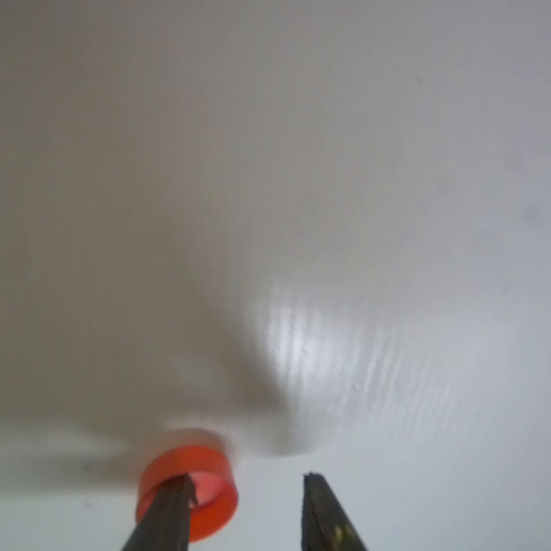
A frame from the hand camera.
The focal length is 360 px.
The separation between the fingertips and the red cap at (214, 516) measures 0.5 in.
